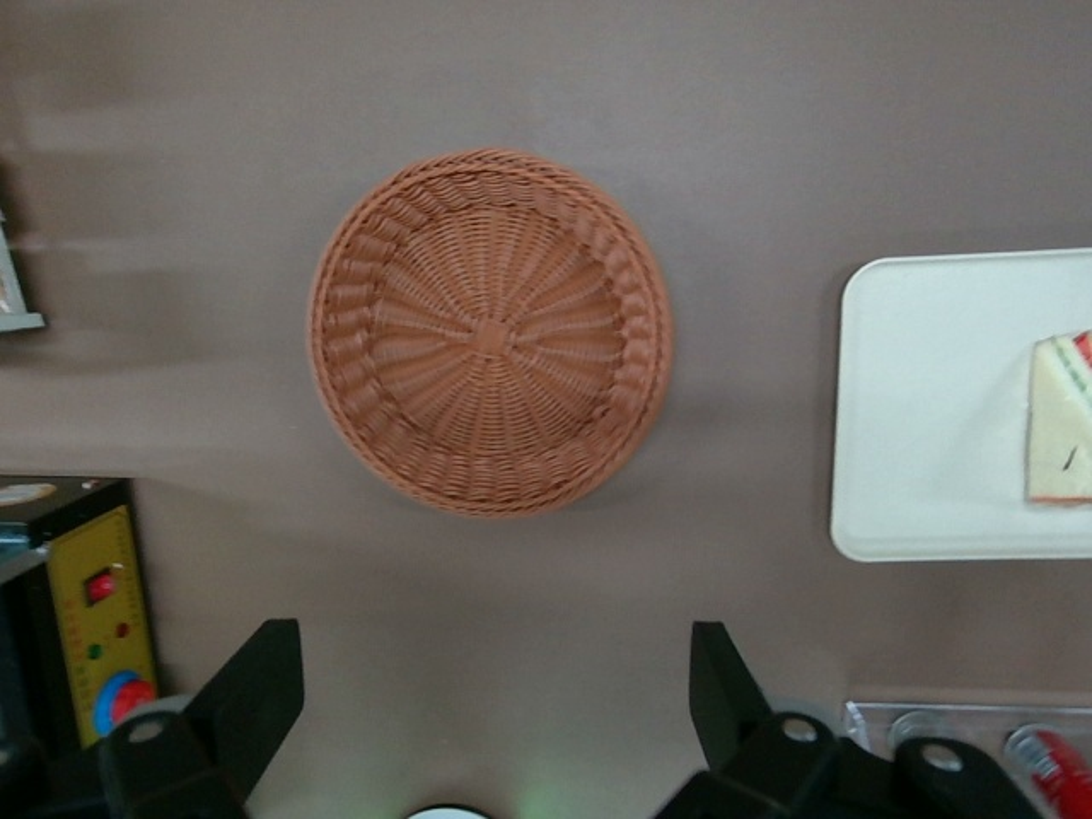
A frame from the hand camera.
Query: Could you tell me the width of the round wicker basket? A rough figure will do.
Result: approx. 29 cm
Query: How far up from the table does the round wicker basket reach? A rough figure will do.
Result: approx. 6 cm
